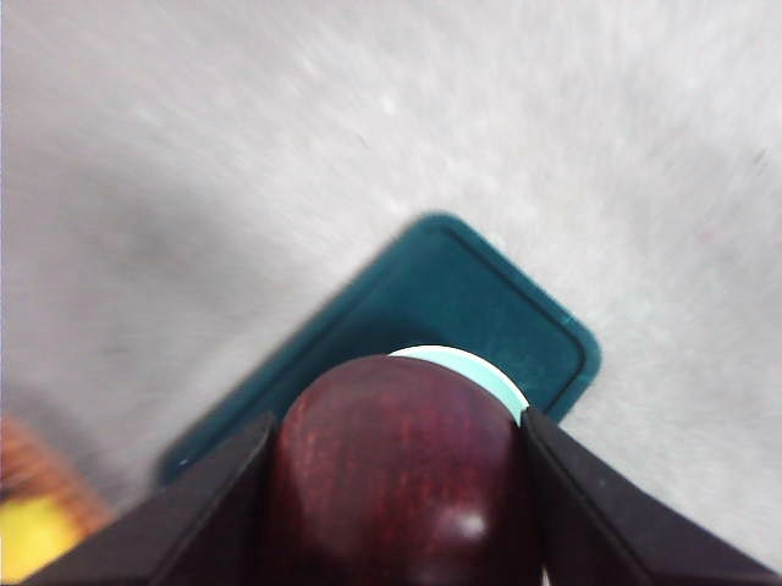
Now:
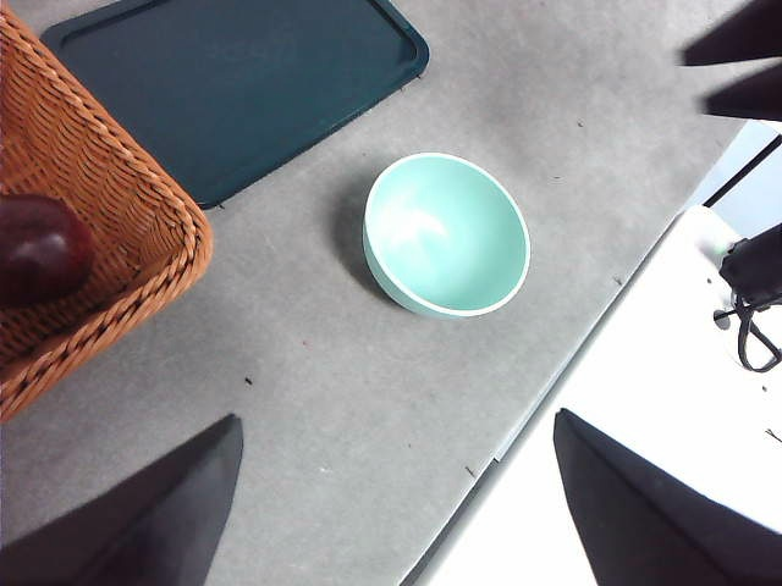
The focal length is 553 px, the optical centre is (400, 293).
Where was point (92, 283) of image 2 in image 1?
out of view
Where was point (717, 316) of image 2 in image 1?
out of view
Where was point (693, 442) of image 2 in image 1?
out of view
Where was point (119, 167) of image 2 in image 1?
out of view
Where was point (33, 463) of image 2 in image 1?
out of view
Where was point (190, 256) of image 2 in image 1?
out of view
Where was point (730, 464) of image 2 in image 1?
out of view
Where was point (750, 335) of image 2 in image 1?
out of view
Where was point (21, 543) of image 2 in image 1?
on the gripper
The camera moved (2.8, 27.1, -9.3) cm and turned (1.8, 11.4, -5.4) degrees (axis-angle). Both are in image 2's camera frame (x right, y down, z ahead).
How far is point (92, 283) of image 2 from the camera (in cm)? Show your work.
Same point in image 1: out of view, so can't triangulate
Estimated depth: about 32.9 cm
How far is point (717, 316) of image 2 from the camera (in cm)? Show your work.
Same point in image 1: out of view, so can't triangulate
Estimated depth: about 49.7 cm
